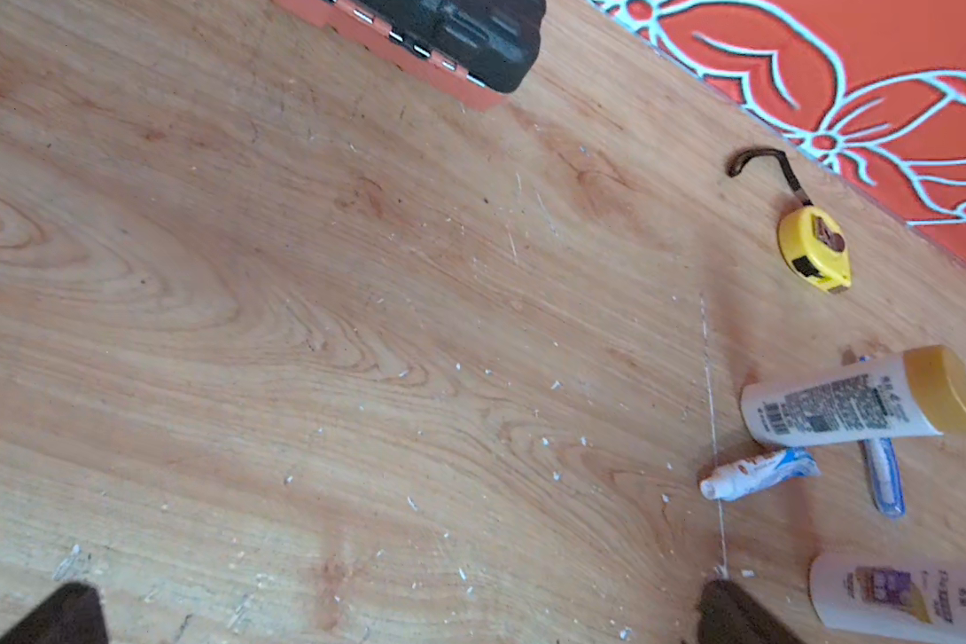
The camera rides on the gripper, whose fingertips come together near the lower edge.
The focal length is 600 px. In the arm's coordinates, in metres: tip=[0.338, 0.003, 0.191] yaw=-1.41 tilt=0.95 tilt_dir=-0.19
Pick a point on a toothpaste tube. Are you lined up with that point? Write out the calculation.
Toothpaste tube: at (746, 476)
Spot straight below the gripper: (212, 569)
Offset right in the picture ≈ 0.305 m
Offset up in the picture ≈ 0.044 m
Picture right, in the arm's axes = (cos(yaw), sin(yaw)) = (cos(-1.41), sin(-1.41)) = (0.160, -0.987)
Picture up, in the arm's axes = (-sin(yaw), cos(yaw)) = (0.987, 0.160)
Move = offset right × picture right + offset up × picture up = 0.305 × (0.160, -0.987) + 0.044 × (0.987, 0.160) = (0.092, -0.294) m
Goal = tip + move = (0.338, 0.003) + (0.092, -0.294) = (0.430, -0.291) m
Length of the move = √(0.092² + (-0.294)²) = 0.308 m
Lined up (within 0.02 m)? 0.308 ≥ 0.02, so no
